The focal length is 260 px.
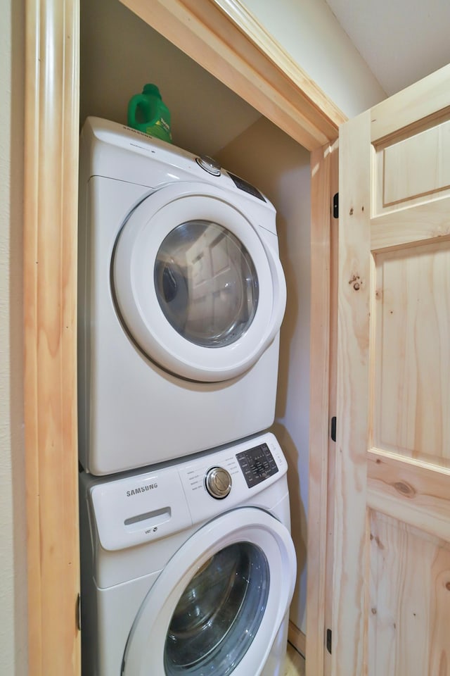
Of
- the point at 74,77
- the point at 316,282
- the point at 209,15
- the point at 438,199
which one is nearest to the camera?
the point at 74,77

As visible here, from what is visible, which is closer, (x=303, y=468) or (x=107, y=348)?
(x=107, y=348)

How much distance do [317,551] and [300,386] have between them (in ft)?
1.91

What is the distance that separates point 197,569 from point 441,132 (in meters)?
1.21

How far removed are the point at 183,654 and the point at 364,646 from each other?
517mm

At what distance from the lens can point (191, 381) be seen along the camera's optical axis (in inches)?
27.8

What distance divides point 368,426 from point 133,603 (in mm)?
706

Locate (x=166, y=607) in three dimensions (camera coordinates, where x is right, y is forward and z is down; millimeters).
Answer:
(-126, 574, 583)

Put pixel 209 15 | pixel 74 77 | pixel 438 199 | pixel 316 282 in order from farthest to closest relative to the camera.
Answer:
1. pixel 316 282
2. pixel 438 199
3. pixel 209 15
4. pixel 74 77

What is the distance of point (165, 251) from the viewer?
721 mm

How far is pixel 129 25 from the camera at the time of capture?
0.77m

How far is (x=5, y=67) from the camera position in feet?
1.08

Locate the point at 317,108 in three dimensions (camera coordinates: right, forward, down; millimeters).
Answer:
(271, 775, -670)

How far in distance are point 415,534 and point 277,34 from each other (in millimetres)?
1353

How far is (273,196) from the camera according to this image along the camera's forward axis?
118cm

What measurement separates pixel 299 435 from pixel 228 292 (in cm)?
66

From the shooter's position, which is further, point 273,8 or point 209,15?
point 273,8

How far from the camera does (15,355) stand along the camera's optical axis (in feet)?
1.14

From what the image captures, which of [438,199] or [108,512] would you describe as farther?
[438,199]

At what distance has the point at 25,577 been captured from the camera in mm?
353

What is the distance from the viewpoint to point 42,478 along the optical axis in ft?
1.20

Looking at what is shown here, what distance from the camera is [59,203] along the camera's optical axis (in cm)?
37

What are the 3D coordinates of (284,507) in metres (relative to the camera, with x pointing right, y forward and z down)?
(0.19, 0.85, 0.54)
